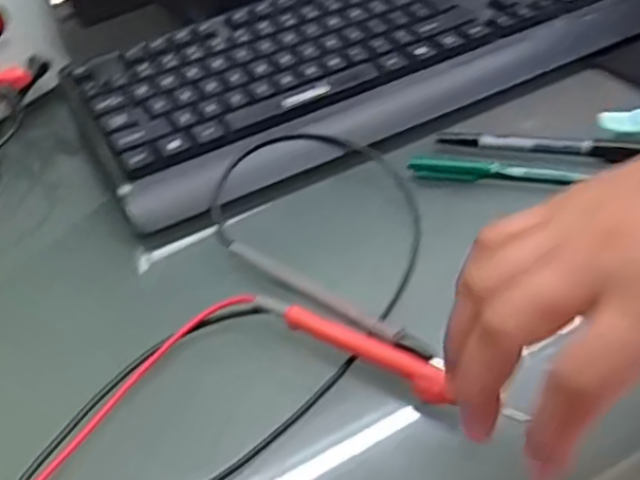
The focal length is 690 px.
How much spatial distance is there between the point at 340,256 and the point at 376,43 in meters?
0.157

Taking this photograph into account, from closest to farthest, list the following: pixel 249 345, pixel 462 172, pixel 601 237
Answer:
pixel 601 237 < pixel 249 345 < pixel 462 172

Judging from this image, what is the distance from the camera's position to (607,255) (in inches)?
9.53

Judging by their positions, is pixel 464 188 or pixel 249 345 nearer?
pixel 249 345

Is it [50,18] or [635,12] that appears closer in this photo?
[50,18]

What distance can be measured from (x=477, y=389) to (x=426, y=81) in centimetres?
28.9

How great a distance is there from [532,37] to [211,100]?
0.242 metres

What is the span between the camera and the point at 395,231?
0.438m

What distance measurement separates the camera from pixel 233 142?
43.9 centimetres

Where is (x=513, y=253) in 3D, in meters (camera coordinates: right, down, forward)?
(0.071, 0.005, 0.266)

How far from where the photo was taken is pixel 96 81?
1.518 ft

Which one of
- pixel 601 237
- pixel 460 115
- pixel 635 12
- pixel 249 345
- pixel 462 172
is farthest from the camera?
pixel 635 12

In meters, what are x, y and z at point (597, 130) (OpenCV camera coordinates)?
(0.174, -0.070, 0.462)

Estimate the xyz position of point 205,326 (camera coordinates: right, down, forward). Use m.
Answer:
(-0.062, 0.047, 0.366)

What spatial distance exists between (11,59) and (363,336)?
319mm

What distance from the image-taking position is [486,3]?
21.10 inches

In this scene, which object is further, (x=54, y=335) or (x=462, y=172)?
(x=54, y=335)

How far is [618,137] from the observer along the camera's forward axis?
461 millimetres

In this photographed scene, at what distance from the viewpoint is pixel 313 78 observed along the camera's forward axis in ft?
1.540

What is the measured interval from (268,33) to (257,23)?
0.014m

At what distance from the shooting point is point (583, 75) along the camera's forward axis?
517mm

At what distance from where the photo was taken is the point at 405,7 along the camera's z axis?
1.711 feet

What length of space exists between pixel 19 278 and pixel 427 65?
33.3 centimetres
